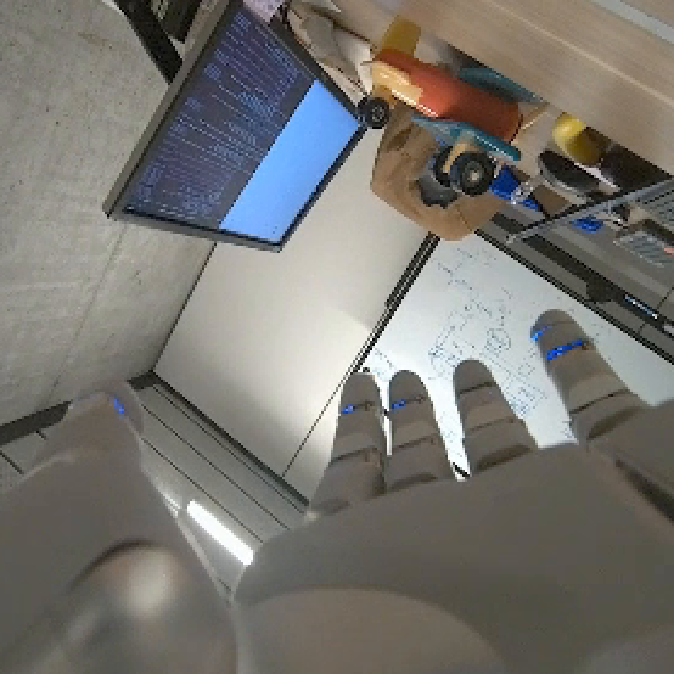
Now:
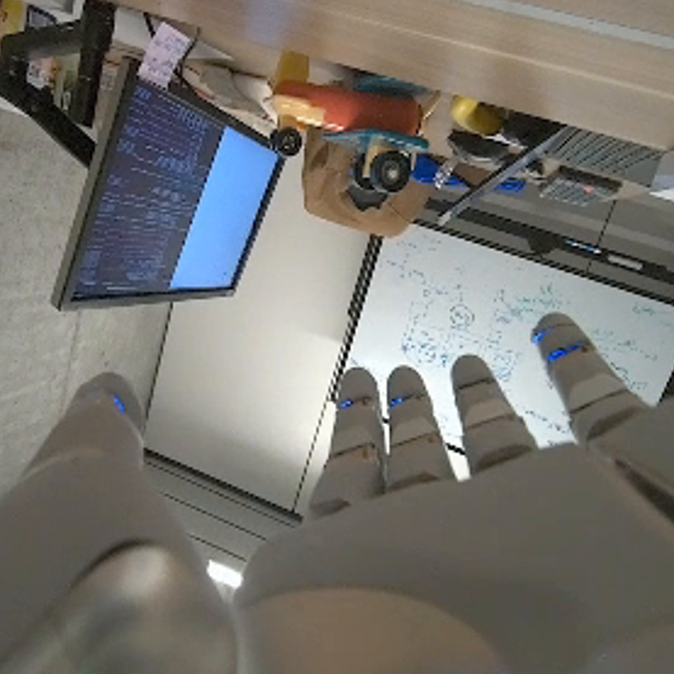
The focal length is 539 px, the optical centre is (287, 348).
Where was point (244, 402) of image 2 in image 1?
[262, 360]
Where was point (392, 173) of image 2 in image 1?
[474, 176]
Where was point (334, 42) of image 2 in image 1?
[452, 20]
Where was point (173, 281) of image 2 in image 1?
[225, 221]
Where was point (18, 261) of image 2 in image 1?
[78, 158]
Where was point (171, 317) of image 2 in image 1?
[212, 256]
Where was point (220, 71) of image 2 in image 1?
[323, 21]
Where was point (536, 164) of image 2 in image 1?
[622, 209]
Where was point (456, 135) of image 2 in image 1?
[548, 155]
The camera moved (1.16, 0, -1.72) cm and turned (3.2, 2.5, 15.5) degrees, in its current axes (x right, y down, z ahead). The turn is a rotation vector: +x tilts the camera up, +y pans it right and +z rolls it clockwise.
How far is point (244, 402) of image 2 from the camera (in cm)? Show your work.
Same point in image 1: (262, 360)
Lens distortion: small
Without the rotation = (262, 360) rotated by (-3.2, -2.5, -15.5) degrees = (247, 399)
Disparity in x = 247 - 244 = 3 px, too small to triangulate
Depth by eye ≈ 269.8 cm
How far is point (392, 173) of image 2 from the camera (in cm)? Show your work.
Same point in image 1: (474, 176)
Lens distortion: small, but non-square pixels can throw off triangulation
Depth by eye ≈ 83.5 cm
